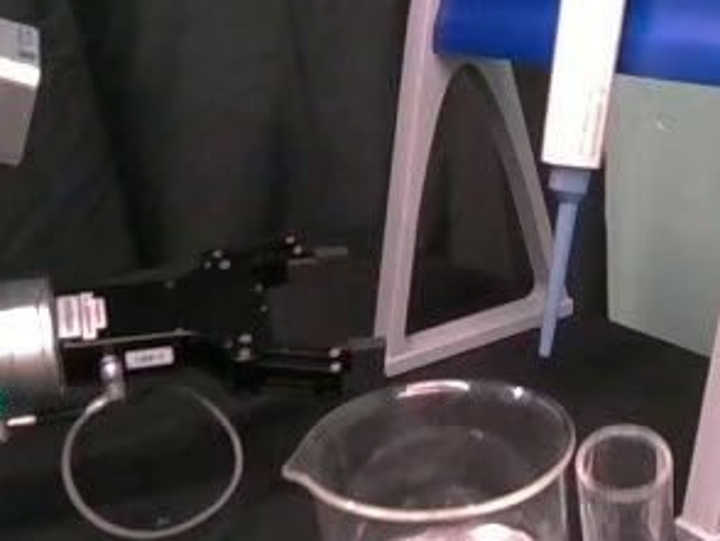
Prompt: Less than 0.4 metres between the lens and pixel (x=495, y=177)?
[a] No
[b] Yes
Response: a

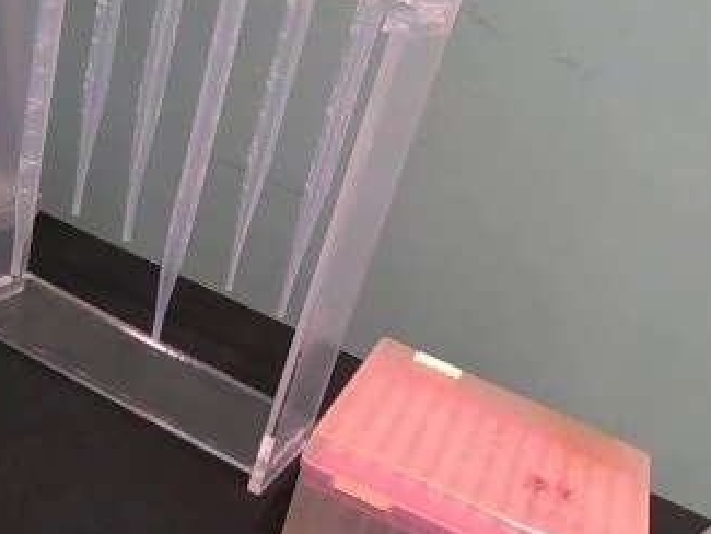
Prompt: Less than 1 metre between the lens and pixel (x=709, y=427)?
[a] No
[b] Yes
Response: b

